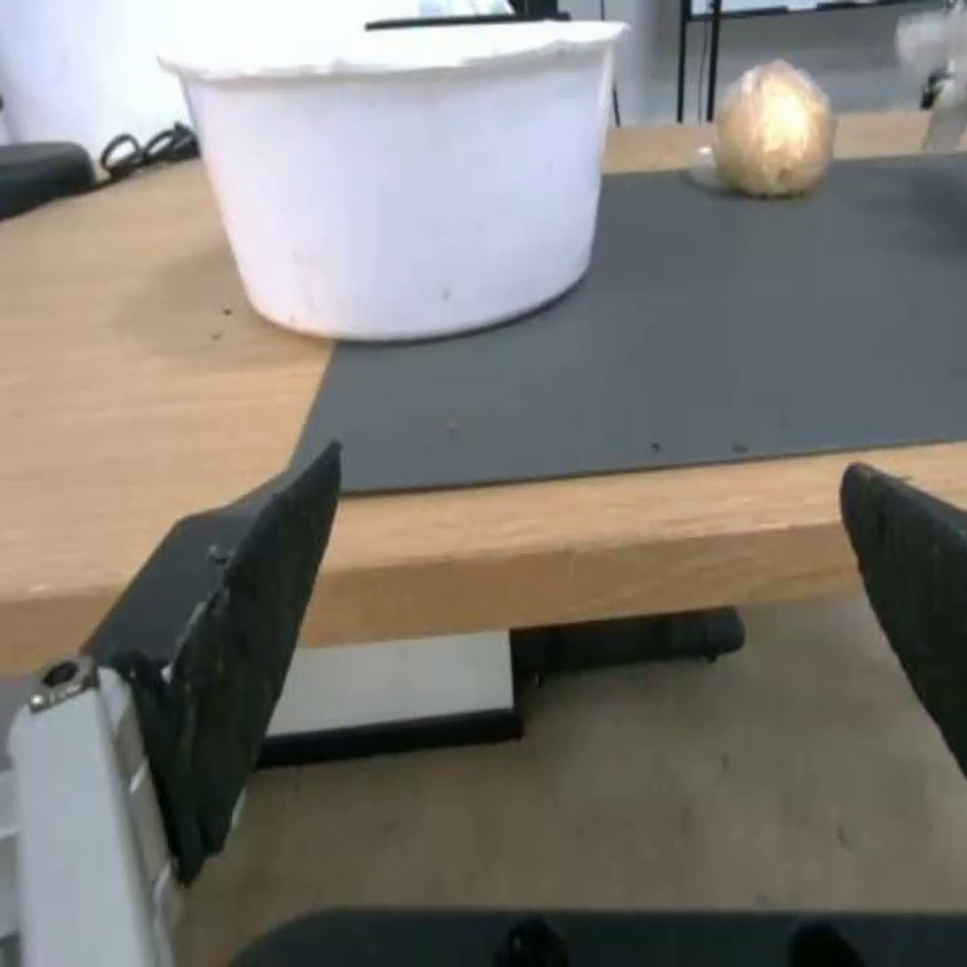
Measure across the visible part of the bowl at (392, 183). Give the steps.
True size ≈ 18.3 cm
Edge pixels: (214, 191), (600, 175)
Apparent size = √((600 − 214)² + (191 − 175)²) = 386 px
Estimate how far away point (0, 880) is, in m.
0.073
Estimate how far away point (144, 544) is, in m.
0.211
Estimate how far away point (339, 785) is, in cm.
112.6
